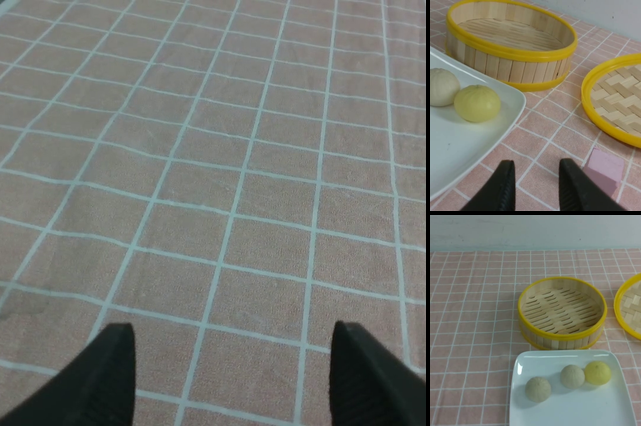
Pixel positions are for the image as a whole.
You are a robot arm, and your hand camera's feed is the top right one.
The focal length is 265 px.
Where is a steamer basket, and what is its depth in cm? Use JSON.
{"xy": [511, 68], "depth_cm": 38.7}
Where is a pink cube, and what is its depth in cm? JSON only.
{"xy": [605, 168], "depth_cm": 26.7}
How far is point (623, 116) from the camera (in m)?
0.39
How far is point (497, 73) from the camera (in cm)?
39.6
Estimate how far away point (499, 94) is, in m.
0.37
